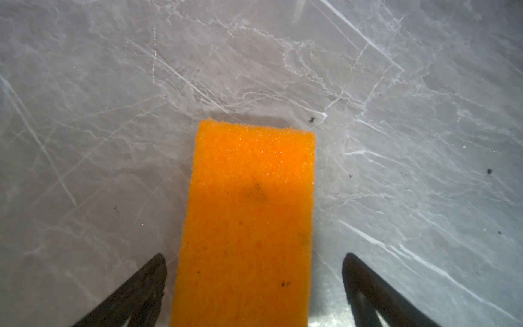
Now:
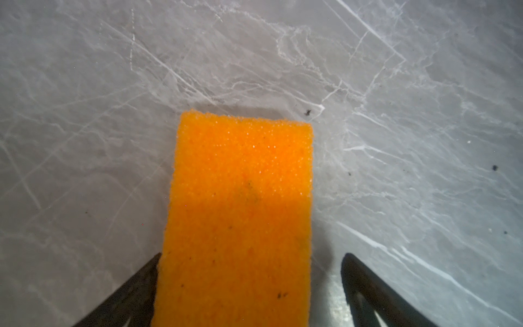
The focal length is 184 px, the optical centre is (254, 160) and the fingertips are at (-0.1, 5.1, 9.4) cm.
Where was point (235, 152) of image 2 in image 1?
[246, 156]
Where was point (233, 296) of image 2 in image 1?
[242, 283]
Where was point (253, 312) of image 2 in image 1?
[260, 298]
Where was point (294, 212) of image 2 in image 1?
[297, 211]
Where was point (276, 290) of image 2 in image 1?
[281, 279]
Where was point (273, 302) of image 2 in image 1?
[277, 290]
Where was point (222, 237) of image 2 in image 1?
[233, 231]
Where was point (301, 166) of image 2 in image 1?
[304, 170]
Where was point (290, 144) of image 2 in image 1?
[294, 150]
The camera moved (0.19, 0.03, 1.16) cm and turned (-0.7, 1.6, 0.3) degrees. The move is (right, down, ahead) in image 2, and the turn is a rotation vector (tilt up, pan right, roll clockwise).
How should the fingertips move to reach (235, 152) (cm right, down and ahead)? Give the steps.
In image 1: (246, 156)
Lens distortion: small
With the camera's turn undone = (246, 156) rotated by (0.7, -1.6, -0.3) degrees = (241, 154)
Disparity in x = 241 - 235 = 6 px, too small to triangulate
Estimated depth ≈ 9.2 cm
Right of the camera = (x - centre x) · depth / focal length = (235 - 254) · 9.2 / 184 = -0.9 cm
Down from the camera = (y - centre y) · depth / focal length = (152 - 160) · 9.2 / 184 = -0.4 cm
Offset = (right, down, depth) - fingertips = (-0.9, -0.4, 9.2) - (-0.1, 5.1, 9.4) = (-0.8, -5.5, -0.2) cm
Between the fingers? no
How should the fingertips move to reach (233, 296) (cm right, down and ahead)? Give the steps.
In image 1: (242, 283)
Lens distortion: small
With the camera's turn undone = (242, 283) rotated by (0.7, -1.6, -0.3) degrees = (238, 280)
Disparity in y = 280 - 296 = -16 px
Pixels from centre = 280 - 160 = 120 px
Depth = (focal length · move down - pixels from centre · move ahead) / disparity = (184 · 0.03 - 120 · 1.16) / (-16) = (5.52 - 139.2) / (-16) = -133.68 / (-16) = 8.4 cm
Right of the camera ≈ -1.0 cm
Down from the camera ≈ 5.9 cm
Offset = (right, down, depth) - fingertips = (-1.0, 5.9, 8.4) - (-0.1, 5.1, 9.4) = (-0.9, 0.8, -1.0) cm
Between the fingers? yes
